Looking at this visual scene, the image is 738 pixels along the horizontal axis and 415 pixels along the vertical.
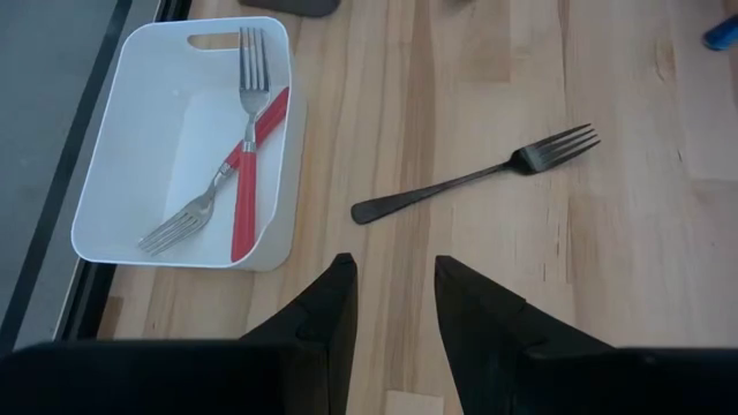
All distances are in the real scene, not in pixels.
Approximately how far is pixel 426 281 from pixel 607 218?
0.152m

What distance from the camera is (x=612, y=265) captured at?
0.282 meters

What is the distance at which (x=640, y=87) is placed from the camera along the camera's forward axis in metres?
0.321

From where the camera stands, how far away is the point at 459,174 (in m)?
0.317

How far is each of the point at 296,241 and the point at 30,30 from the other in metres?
2.008

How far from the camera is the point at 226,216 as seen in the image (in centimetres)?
32.5

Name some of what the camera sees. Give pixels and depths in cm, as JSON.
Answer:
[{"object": "dark fork", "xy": [533, 159], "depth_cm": 30.8}, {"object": "white bin", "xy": [104, 173], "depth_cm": 27.8}]

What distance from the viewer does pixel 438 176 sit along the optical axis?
0.318 meters

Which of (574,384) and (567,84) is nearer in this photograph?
(574,384)

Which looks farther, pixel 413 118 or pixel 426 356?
pixel 413 118

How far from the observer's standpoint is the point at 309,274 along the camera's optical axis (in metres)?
0.307

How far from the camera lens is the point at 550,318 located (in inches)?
2.75

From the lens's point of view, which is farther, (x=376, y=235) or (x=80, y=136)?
(x=80, y=136)

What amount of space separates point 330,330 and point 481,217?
0.260 metres

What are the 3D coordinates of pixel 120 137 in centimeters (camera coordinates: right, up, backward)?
(-20.0, 5.9, -29.4)

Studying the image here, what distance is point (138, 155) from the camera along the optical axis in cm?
31.0

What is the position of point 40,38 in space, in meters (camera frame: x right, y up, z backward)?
(-1.375, 0.721, -1.538)

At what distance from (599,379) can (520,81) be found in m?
0.339
